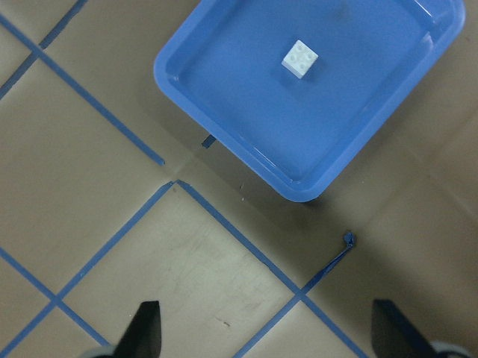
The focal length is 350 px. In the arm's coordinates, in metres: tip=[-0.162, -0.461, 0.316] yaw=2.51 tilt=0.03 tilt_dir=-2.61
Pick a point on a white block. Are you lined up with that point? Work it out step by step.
White block: at (301, 57)
Spot straight below the gripper: (247, 203)
Error right in the image ≈ 0.074 m
Error up in the image ≈ 0.197 m
Image right, in the arm's axes = (cos(yaw), sin(yaw)) = (cos(2.51), sin(2.51)) = (-0.807, 0.590)
Image up, in the arm's axes = (-sin(yaw), cos(yaw)) = (-0.590, -0.807)
Move = error right × image right + error up × image up = 0.074 × (-0.807, 0.590) + 0.197 × (-0.590, -0.807) = (-0.176, -0.115) m
New position = tip + move = (-0.162, -0.461) + (-0.176, -0.115) = (-0.338, -0.576) m
Length of the move = √((-0.176)² + (-0.115)²) = 0.210 m
Lined up (within 0.02 m)? 0.210 ≥ 0.02, so no
